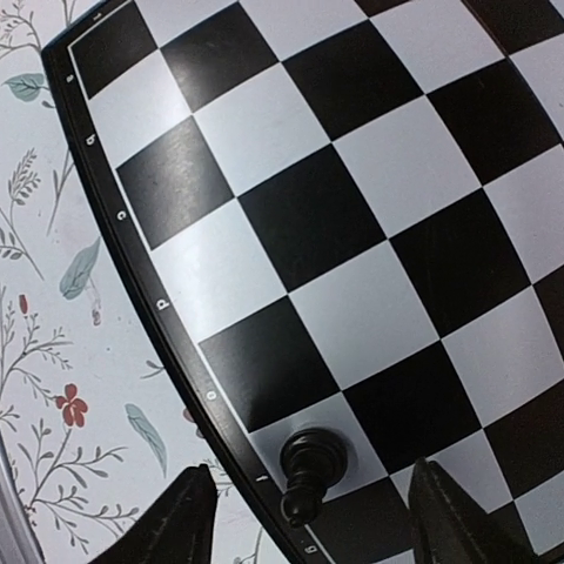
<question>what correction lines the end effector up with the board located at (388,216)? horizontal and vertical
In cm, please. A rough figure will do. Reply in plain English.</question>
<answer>Needs 2 centimetres to the right and 6 centimetres up to point at the board.</answer>
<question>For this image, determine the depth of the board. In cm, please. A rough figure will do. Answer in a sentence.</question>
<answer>The depth is 11 centimetres.</answer>
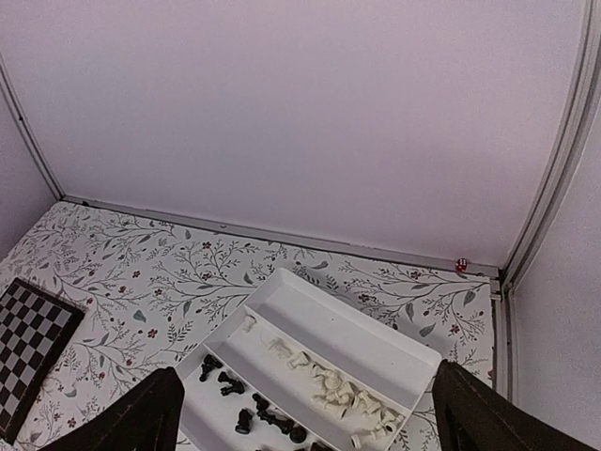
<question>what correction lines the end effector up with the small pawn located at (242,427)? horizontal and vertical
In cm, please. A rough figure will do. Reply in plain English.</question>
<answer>Needs 7 centimetres to the left and 27 centimetres down to point at the small pawn located at (242,427).</answer>
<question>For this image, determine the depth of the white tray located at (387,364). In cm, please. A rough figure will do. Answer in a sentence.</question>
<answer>The depth is 38 centimetres.</answer>
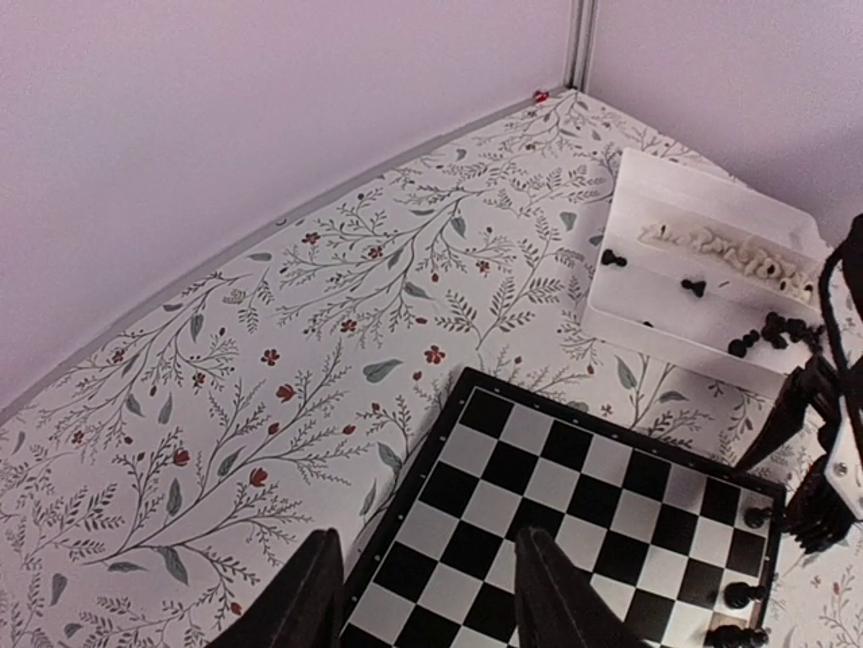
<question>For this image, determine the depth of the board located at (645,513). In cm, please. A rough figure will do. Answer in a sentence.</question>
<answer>The depth is 27 centimetres.</answer>
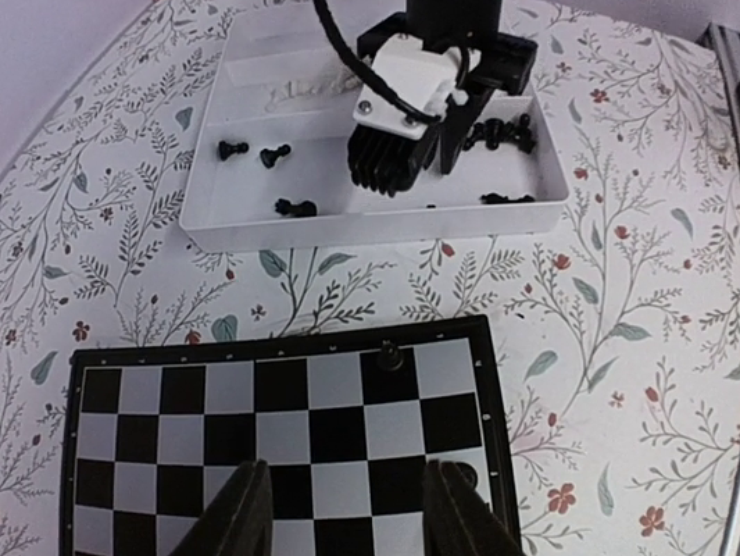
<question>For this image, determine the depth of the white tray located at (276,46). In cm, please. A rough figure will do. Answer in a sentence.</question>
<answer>The depth is 44 centimetres.</answer>
